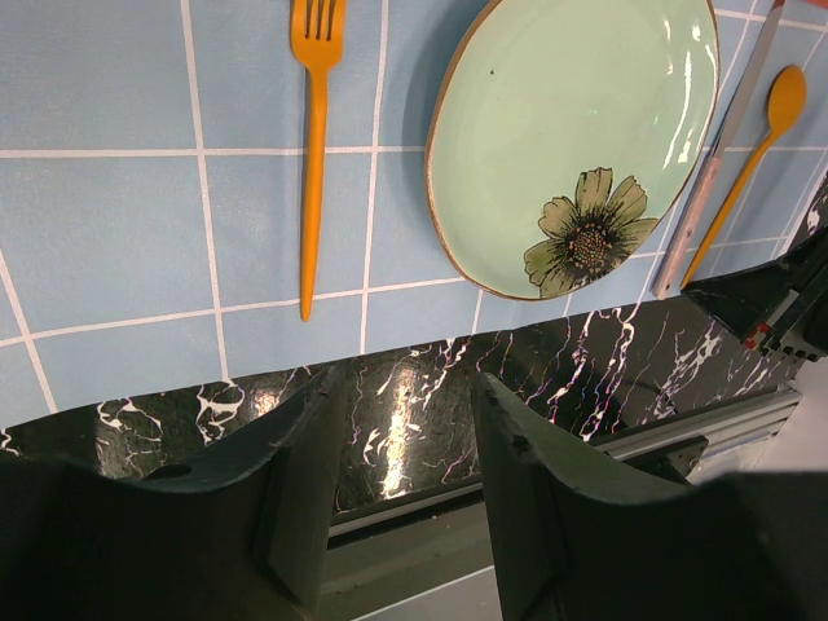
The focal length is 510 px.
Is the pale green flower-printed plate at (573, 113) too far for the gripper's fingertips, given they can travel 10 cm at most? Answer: Yes
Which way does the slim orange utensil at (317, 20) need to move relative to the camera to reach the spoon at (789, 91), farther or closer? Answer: Farther
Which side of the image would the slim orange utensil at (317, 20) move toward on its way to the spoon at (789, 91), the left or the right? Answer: Right
